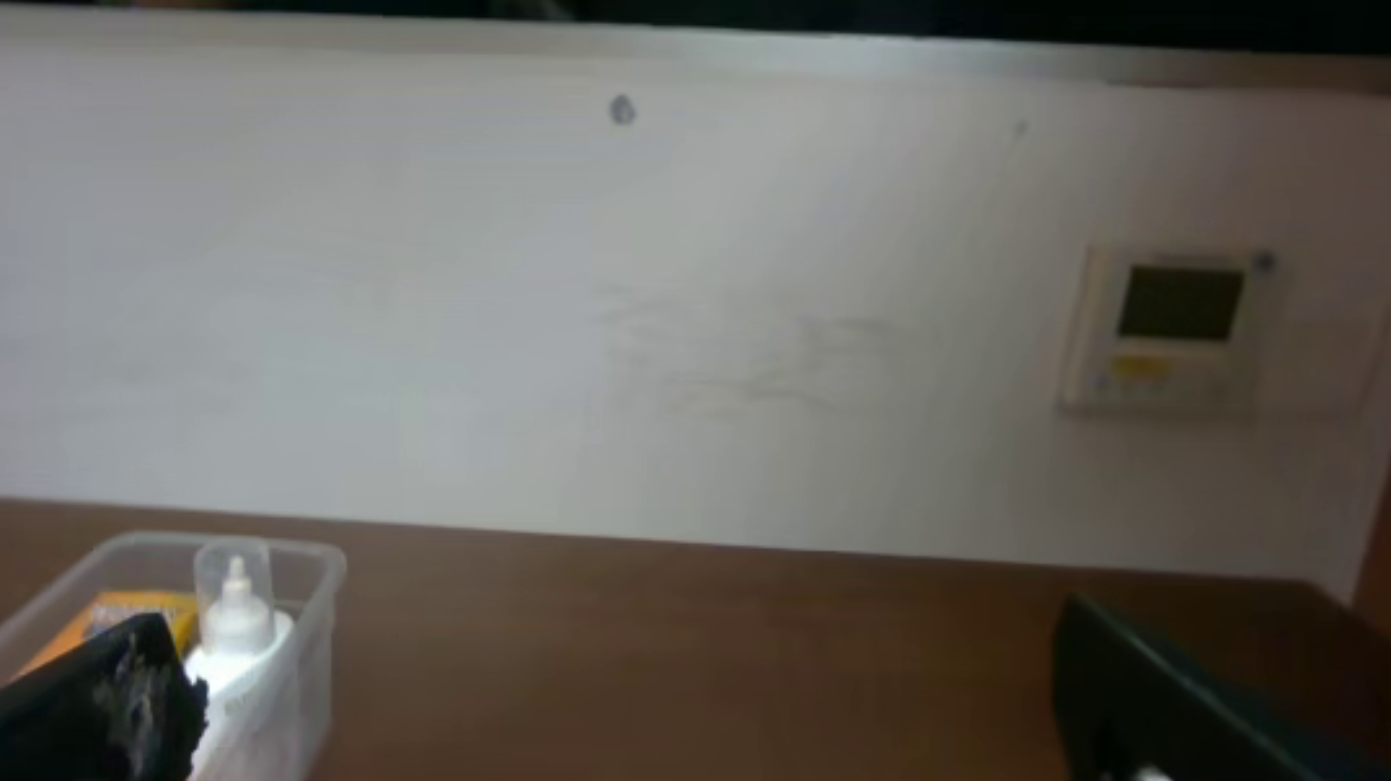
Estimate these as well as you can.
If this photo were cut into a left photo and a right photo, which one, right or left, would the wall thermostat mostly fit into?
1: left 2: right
2

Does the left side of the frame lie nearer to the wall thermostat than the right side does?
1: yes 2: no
2

